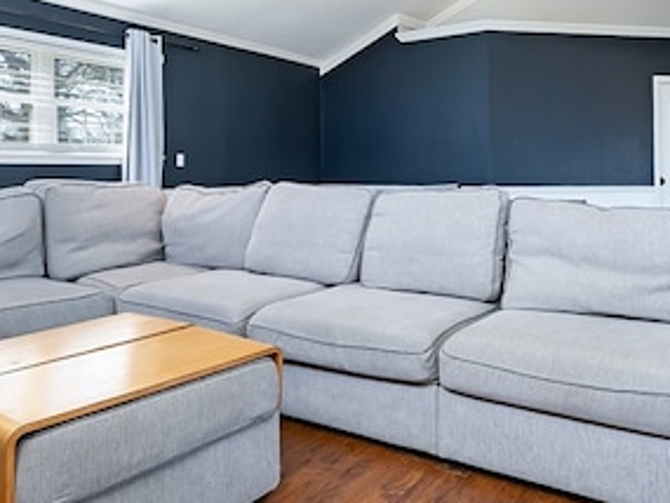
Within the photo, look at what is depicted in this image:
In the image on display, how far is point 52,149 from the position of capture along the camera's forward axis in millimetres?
5269

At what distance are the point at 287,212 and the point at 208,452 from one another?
62.5 inches

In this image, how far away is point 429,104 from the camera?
6.94 metres

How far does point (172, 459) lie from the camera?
1846mm

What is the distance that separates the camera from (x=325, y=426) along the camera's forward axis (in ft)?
8.53

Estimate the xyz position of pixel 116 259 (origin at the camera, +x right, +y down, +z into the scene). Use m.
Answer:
(-1.25, 0.00, 3.79)

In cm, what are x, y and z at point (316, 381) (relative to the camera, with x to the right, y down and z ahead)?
(-5, 50, 255)

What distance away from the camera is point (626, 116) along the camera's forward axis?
6.30 metres

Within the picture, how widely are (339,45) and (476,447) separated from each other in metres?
6.26

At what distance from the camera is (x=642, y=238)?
2.13 meters

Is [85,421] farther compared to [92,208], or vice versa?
[92,208]

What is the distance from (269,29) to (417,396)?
5.38 m

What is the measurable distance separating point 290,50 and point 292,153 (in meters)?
1.30

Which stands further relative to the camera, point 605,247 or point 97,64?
point 97,64

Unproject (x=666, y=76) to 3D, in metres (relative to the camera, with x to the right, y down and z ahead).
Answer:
(3.93, -2.06, 6.19)

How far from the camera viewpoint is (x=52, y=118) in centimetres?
525

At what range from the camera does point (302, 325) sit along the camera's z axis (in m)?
2.51

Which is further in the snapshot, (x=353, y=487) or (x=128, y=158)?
(x=128, y=158)

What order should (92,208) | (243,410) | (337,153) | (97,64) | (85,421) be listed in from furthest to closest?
1. (337,153)
2. (97,64)
3. (92,208)
4. (243,410)
5. (85,421)

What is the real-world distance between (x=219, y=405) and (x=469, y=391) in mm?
822

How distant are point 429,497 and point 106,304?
1994 millimetres

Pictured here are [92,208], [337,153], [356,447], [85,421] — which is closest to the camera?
[85,421]

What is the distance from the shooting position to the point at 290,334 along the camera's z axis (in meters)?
2.54
